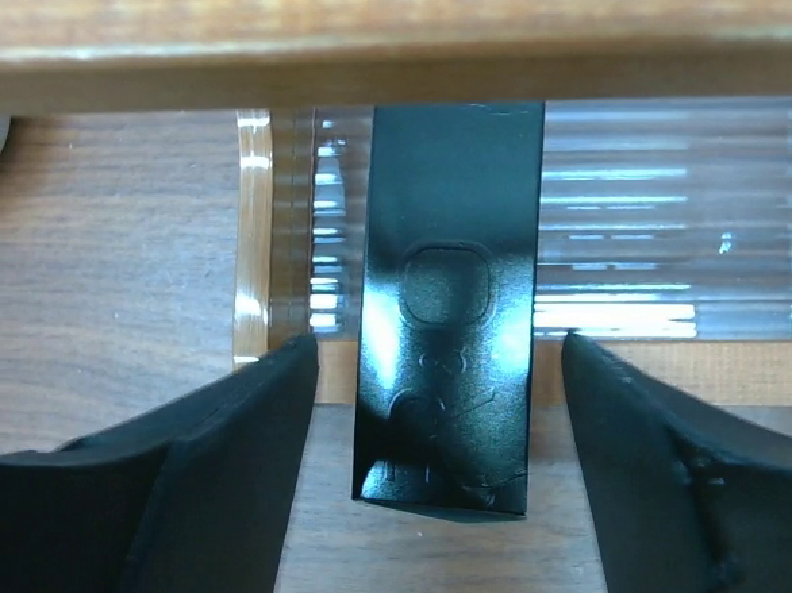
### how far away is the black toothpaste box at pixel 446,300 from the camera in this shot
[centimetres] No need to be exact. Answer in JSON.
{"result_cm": 12}

